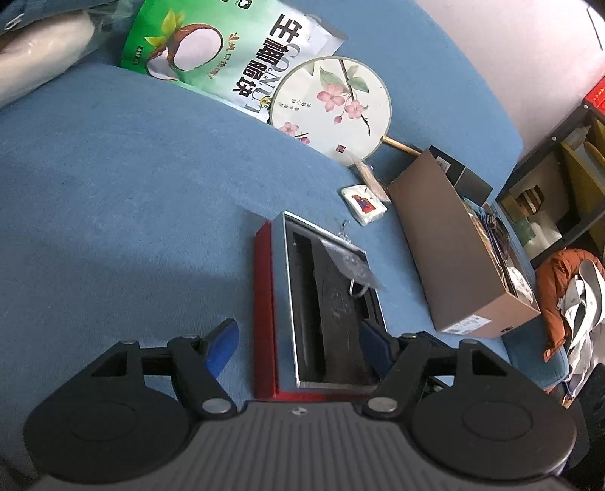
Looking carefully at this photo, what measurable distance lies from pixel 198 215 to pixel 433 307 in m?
0.325

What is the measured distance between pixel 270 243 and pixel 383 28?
0.403 meters

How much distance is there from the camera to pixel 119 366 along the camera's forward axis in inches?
3.07

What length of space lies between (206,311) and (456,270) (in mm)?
325

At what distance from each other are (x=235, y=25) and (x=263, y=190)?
24.6cm

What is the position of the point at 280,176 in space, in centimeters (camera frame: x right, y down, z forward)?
(-2.1, -9.4, 31.7)

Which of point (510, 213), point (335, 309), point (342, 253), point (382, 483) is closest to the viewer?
point (382, 483)

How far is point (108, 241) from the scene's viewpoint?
0.153m

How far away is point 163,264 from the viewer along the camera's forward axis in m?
0.171

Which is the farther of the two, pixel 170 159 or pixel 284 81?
pixel 284 81

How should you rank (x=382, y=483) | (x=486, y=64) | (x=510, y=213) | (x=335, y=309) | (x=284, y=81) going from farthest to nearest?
(x=510, y=213), (x=486, y=64), (x=284, y=81), (x=335, y=309), (x=382, y=483)

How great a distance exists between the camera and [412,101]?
40.9 cm

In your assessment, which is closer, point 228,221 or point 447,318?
point 228,221

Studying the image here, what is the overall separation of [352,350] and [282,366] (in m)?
0.044

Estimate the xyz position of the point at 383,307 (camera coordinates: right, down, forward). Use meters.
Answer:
(0.092, 0.055, 0.295)

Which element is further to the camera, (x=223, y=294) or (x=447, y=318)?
(x=447, y=318)

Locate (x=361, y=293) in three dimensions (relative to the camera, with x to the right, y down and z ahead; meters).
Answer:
(0.044, 0.026, 0.196)

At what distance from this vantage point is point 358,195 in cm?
39.4

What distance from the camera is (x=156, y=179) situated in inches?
8.11

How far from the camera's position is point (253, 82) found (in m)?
0.356

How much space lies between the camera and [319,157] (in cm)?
41.5

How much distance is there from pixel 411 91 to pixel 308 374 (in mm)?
473

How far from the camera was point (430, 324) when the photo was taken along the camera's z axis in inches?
13.59
